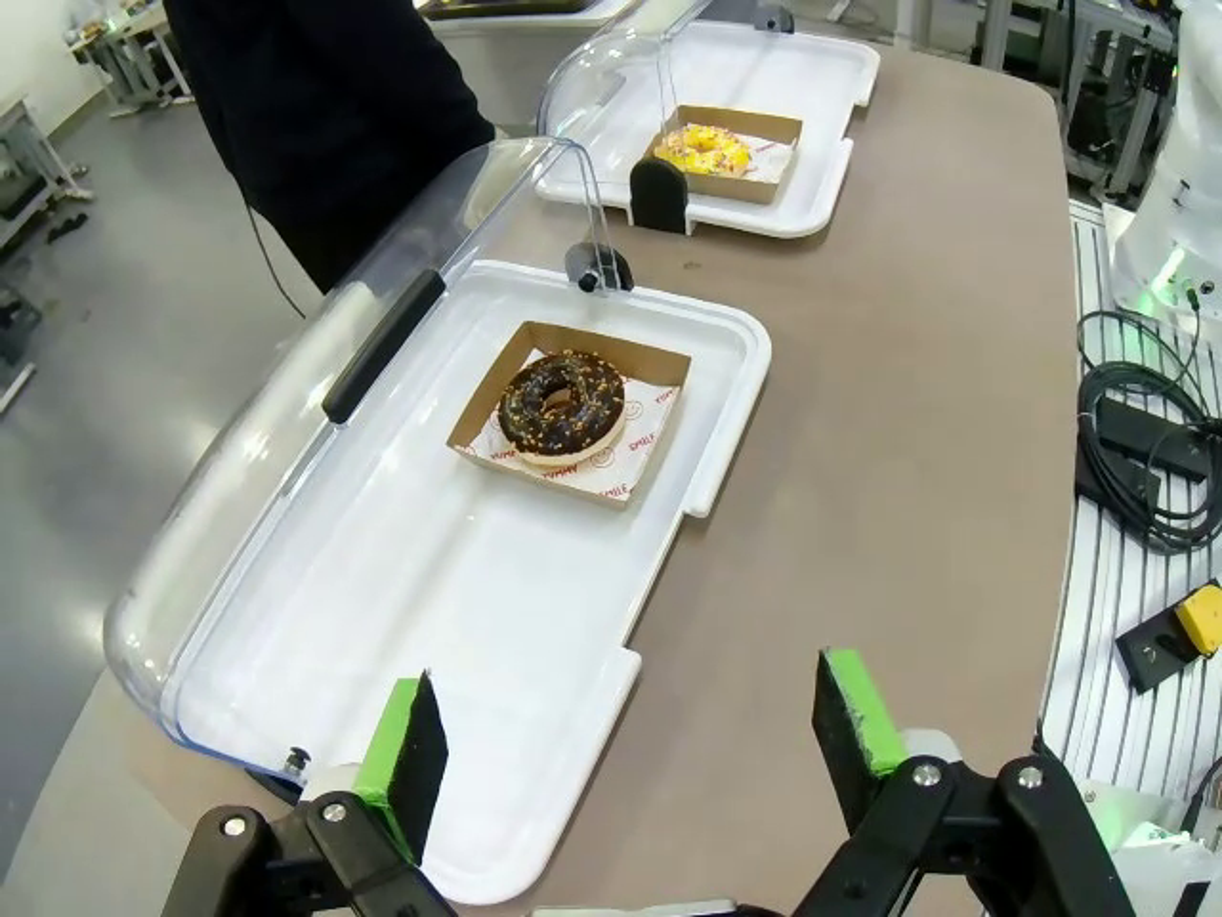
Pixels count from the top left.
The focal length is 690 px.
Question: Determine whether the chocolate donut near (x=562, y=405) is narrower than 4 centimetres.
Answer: no

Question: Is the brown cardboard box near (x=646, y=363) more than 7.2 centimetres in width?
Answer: yes

